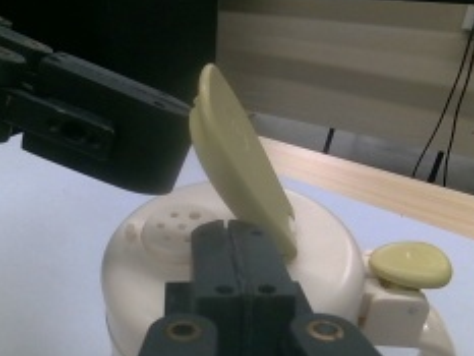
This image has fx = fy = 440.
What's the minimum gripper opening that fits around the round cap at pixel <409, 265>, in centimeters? 2.2 cm
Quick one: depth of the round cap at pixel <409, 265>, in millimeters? 124 mm
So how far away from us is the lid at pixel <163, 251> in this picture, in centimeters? 11.0 cm
